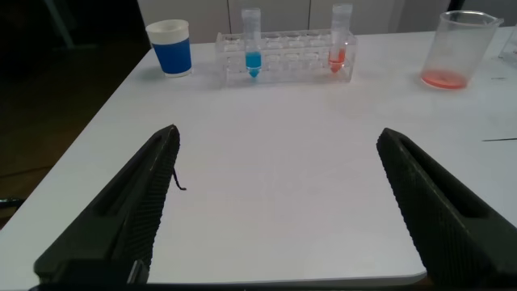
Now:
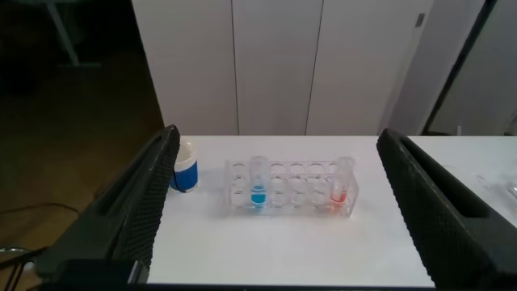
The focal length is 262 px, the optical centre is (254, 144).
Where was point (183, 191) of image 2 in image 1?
[175, 74]
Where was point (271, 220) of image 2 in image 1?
[268, 88]
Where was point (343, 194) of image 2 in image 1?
[342, 51]
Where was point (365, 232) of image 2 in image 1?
[366, 90]
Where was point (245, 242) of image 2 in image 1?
[241, 103]
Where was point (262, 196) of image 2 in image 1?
[258, 58]
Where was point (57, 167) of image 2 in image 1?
[56, 137]
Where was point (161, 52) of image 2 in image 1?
out of view
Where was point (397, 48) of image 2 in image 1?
out of view
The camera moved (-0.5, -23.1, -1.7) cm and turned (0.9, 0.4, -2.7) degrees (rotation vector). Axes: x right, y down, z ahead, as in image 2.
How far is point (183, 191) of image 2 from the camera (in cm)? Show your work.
In image 1: (175, 74)
Lens distortion: small
With the camera's turn undone = (175, 74) rotated by (-0.9, -0.4, 2.7) degrees = (177, 75)
Disparity in y = 75 - 191 = -116 px
Pixels from centre = 75 - 144 = -69 px
Depth = (focal length * move down - pixels from centre * move ahead) / disparity = (262 * (-23.1) - (-69) * (-1.7)) / (-116) = (-6052.2 - 117.3) / (-116) = -6169.5 / (-116) = 53.2 cm
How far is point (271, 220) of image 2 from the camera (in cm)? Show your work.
In image 1: (268, 88)
Lens distortion: small
With the camera's turn undone = (268, 88) rotated by (-0.9, -0.4, 2.7) degrees = (269, 93)
Disparity in y = 93 - 220 = -127 px
Pixels from centre = 93 - 144 = -51 px
Depth = (focal length * move down - pixels from centre * move ahead) / disparity = (262 * (-23.1) - (-51) * (-1.7)) / (-127) = (-6052.2 - 86.7) / (-127) = -6138.9 / (-127) = 48.3 cm
